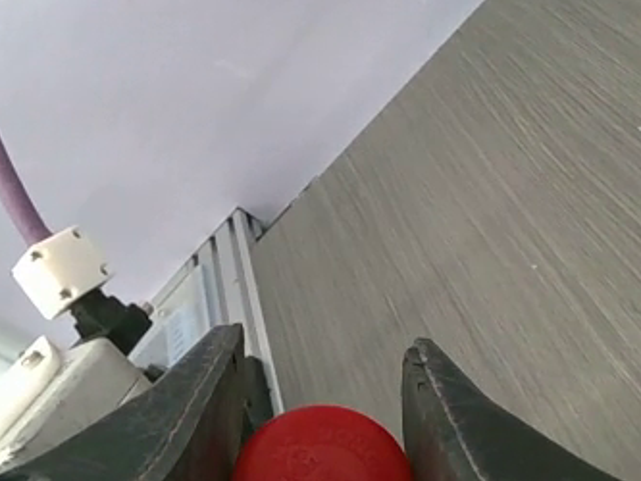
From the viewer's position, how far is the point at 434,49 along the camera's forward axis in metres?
0.717

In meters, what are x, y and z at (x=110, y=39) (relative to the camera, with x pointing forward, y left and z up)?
(0.667, 0.184, 0.176)

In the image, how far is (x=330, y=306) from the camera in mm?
586

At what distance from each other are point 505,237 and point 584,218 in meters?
0.056

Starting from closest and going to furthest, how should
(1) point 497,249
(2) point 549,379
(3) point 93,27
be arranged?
(2) point 549,379
(1) point 497,249
(3) point 93,27

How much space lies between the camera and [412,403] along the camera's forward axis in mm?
122

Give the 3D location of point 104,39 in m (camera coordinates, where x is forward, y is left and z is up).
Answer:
(0.666, 0.188, 0.176)

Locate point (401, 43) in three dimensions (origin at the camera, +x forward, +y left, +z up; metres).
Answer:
(0.710, -0.076, 0.185)

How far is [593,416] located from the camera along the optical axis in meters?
0.371

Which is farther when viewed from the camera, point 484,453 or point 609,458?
point 609,458

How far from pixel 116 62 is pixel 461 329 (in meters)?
0.404

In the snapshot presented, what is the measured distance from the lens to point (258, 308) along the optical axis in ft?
2.180

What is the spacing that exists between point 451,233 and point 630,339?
0.168 meters

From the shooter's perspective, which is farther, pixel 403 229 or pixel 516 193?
pixel 403 229

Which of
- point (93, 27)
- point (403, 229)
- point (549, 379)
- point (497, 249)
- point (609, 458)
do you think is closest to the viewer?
point (609, 458)

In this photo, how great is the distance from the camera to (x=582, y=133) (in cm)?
47.2

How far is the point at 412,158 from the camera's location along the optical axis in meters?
0.598

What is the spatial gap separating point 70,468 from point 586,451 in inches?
13.22

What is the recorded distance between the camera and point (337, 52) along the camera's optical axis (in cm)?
70.7

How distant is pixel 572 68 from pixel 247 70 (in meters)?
0.312

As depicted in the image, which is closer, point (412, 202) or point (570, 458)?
point (570, 458)

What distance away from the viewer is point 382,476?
115mm

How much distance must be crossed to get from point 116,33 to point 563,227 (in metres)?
0.426
